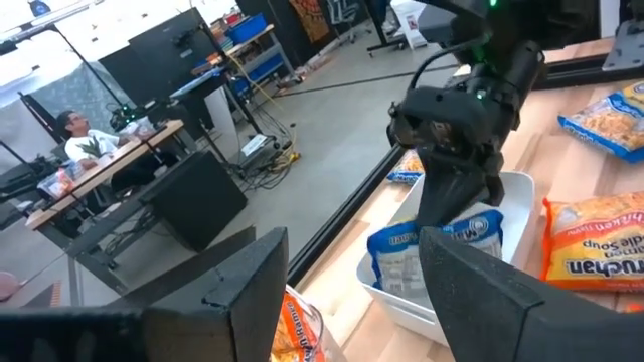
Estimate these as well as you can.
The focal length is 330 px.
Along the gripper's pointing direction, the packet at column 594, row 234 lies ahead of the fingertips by 188 millimetres.
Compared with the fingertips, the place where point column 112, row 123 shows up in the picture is higher.
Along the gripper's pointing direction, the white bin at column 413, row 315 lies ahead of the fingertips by 157 millimetres.
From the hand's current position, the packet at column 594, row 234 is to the right.
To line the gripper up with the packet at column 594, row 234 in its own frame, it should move 257 millimetres right and 101 millimetres down.
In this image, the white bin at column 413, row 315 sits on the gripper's right.
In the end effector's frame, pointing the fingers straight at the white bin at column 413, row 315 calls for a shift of 75 millimetres right and 172 millimetres down.
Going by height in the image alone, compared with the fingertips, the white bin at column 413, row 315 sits lower.
